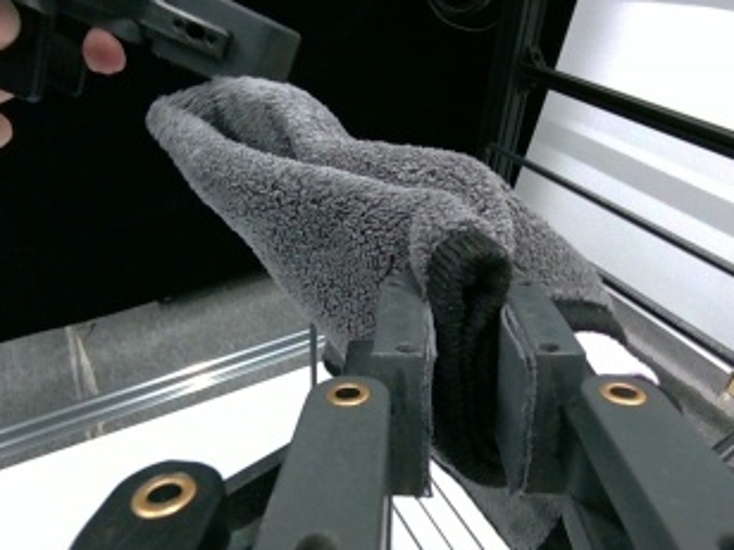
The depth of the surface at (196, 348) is 151 cm.
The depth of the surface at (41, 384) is 139 cm.
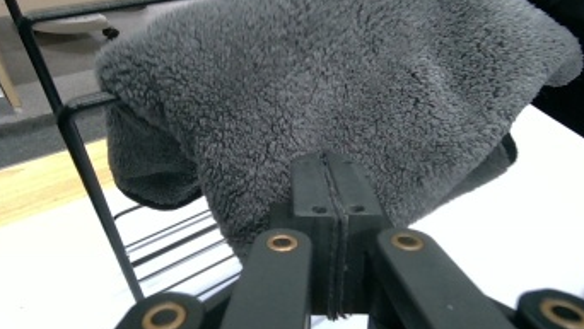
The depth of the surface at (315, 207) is 8 cm.
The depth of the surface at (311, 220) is 8 cm.
